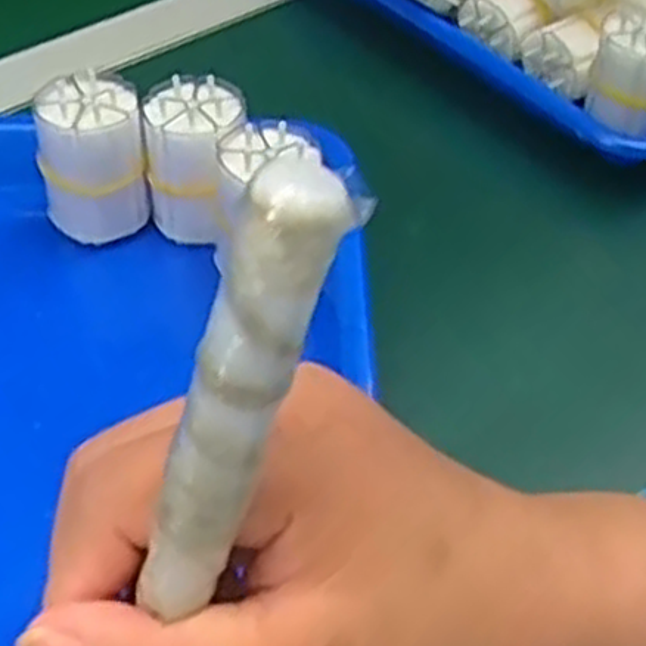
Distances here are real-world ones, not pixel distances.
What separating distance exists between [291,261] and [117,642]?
0.090 metres

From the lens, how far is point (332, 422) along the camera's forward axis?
0.221 meters

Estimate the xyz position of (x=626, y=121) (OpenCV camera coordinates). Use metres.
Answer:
(0.134, -0.089, 0.450)

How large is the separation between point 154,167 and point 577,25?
21.1 centimetres

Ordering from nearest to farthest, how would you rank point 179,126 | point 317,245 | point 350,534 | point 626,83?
point 317,245, point 350,534, point 179,126, point 626,83

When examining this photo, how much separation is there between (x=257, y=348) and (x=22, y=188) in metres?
0.304

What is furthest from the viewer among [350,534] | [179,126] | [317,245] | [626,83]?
[626,83]

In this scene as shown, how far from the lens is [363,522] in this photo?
21.7 centimetres

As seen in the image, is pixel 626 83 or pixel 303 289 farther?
pixel 626 83

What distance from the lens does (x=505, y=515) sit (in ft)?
0.796

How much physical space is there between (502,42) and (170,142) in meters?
0.194

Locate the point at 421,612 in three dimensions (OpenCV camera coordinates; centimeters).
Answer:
(2.0, 5.9, 22.0)

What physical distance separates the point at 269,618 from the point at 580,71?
0.332m

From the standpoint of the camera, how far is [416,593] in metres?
0.219

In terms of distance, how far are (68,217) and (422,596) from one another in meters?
0.254

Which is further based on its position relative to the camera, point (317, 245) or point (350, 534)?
point (350, 534)

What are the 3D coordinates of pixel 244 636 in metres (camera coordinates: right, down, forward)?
(-0.015, 0.061, 0.213)

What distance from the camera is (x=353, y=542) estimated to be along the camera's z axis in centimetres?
21.6

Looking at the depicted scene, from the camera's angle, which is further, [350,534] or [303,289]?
[350,534]

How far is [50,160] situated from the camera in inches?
15.74

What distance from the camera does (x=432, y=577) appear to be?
0.720 ft

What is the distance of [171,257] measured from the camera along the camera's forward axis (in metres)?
0.425

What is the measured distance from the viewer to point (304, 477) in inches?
8.47
